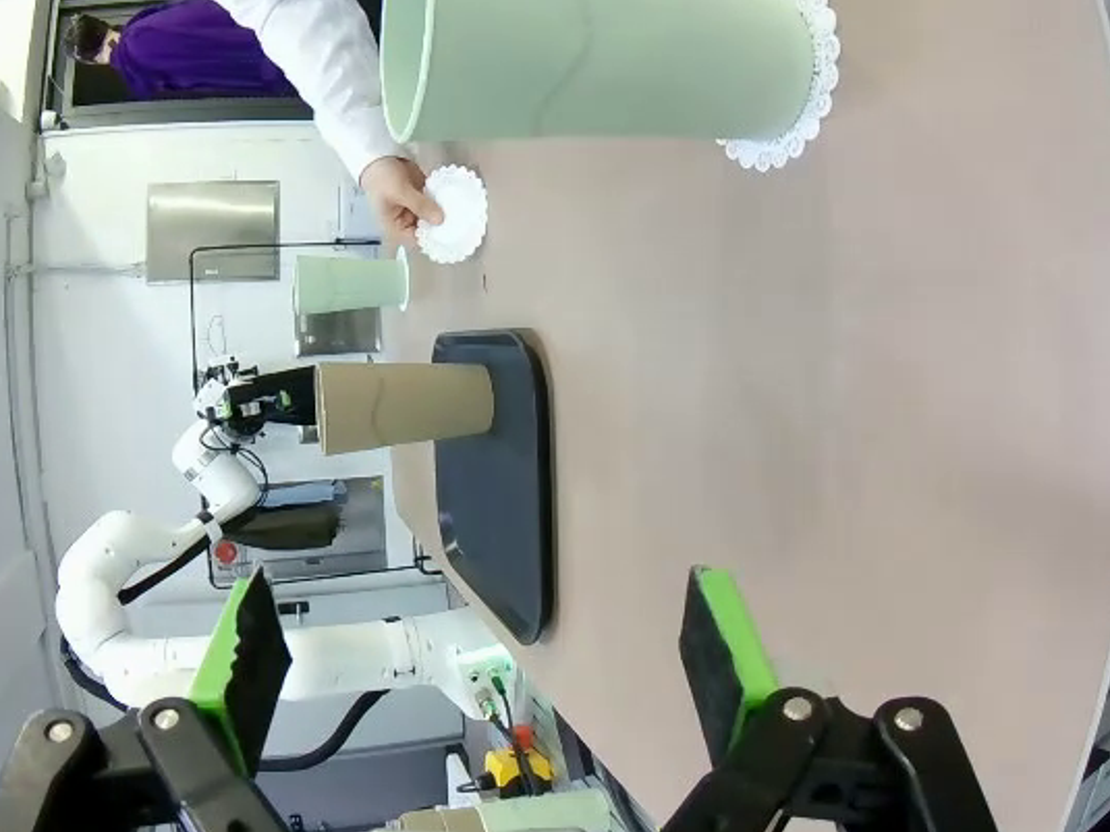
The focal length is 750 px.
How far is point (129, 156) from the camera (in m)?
4.253
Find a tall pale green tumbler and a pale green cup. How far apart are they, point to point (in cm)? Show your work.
Tall pale green tumbler: pixel (525, 30), depth ≈ 21.6 cm
Pale green cup: pixel (330, 283), depth ≈ 103.8 cm
Difference across the image ≈ 22.0 cm
Depth difference = 103.8 − 21.6 = 82.2 cm
Total distance = √(difference across the image² + depth difference²) = √(22.0² + 82.2²) = 85.1 cm
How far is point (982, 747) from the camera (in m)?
0.191
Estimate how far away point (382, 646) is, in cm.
106.8
